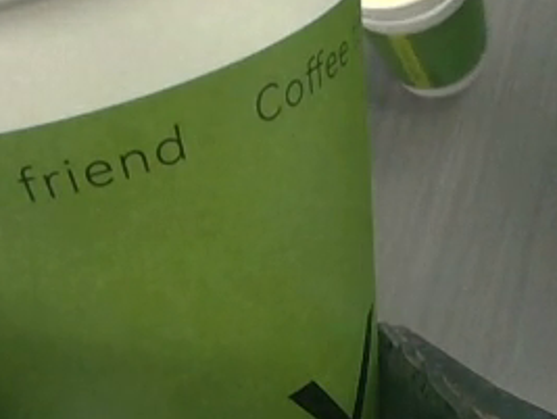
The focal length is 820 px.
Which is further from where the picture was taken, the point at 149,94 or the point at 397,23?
the point at 397,23

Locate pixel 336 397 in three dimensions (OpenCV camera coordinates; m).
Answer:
(0.008, 0.028, 0.121)

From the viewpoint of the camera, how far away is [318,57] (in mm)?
95

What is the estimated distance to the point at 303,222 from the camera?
10.2 centimetres

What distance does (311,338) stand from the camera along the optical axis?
0.366 ft

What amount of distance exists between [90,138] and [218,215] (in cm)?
1.8

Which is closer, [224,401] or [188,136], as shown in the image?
[188,136]

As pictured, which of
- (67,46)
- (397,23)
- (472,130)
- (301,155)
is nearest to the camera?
(67,46)

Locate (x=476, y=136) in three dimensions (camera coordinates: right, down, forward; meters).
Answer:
(0.126, -0.046, 0.542)

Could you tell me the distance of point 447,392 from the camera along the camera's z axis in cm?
11.1

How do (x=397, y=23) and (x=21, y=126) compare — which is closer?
(x=21, y=126)

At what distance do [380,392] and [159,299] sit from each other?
59 millimetres

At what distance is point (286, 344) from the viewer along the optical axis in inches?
4.25

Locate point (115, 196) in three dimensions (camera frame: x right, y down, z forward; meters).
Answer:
(-0.018, -0.001, 0.087)

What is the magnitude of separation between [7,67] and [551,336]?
44.7 cm

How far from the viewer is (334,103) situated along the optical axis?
101 mm

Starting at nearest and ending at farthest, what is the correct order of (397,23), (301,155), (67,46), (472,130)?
(67,46)
(301,155)
(397,23)
(472,130)

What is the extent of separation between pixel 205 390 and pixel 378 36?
0.408 meters

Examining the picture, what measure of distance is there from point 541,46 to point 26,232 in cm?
51.3

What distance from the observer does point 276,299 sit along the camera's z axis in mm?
104

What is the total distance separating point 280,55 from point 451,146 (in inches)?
18.49

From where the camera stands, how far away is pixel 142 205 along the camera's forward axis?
0.088 meters

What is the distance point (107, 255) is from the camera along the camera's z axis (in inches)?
3.57
